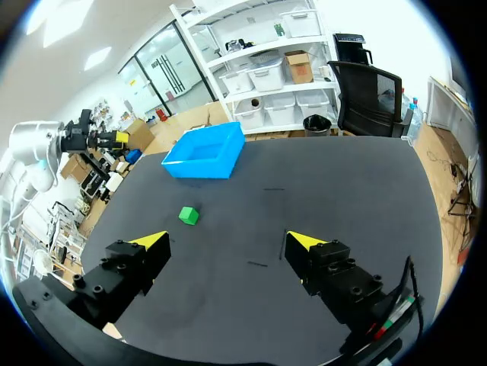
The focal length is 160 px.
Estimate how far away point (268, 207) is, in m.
0.313
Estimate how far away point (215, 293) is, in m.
0.230
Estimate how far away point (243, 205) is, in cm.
34.1
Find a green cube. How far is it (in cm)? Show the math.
Location: (188, 216)
Edge pixels: (180, 211), (198, 220)
Apparent size = √((198 − 180)² + (220 − 211)²) = 20 px
Physical size ≈ 4.6 cm
Depth = focal length × physical size ÷ apparent size = 160 × 4.6 ÷ 20 = 36.8 cm
